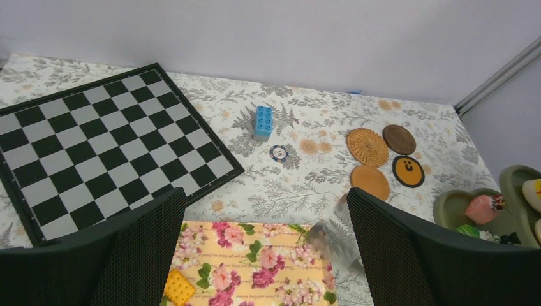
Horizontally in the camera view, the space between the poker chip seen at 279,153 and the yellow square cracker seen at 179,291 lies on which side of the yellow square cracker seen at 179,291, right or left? right
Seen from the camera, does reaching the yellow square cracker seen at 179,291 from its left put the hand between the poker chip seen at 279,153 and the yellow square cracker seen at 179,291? no
